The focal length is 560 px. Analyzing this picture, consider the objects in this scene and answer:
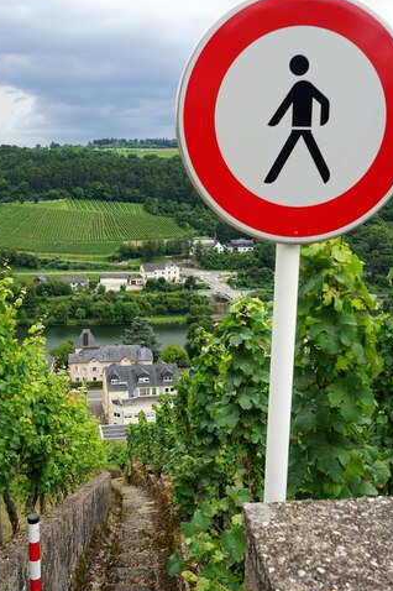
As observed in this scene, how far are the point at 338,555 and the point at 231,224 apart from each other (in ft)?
3.08

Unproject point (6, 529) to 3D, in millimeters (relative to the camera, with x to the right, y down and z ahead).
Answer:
(-4199, 5185, 12322)

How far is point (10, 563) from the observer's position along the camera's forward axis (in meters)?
3.97

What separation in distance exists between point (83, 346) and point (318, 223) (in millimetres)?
75196

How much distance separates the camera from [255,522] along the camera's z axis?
159 cm

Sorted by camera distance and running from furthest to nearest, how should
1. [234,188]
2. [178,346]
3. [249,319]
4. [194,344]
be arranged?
[178,346] → [194,344] → [249,319] → [234,188]

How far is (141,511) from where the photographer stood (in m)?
15.1

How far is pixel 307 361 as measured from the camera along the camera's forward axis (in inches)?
118

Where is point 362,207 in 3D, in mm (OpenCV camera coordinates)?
(478, -254, 1634)

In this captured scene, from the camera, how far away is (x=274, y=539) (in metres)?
1.49

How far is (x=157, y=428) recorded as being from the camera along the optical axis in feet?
71.4

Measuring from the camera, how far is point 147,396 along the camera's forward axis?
64.8m

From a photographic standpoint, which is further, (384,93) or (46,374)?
(46,374)

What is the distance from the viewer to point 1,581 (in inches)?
148

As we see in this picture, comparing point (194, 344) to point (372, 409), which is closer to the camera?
point (372, 409)

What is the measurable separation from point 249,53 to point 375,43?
1.11 feet

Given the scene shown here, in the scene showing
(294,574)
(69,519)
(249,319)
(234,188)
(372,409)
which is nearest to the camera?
(294,574)

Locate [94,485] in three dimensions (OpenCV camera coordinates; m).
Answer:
(-1.93, 3.59, 10.57)

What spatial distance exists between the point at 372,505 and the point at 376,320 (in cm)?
164

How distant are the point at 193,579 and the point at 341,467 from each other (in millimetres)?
923

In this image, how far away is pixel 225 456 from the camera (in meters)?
7.48

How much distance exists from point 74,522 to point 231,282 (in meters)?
69.0

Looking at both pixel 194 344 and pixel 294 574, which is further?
pixel 194 344
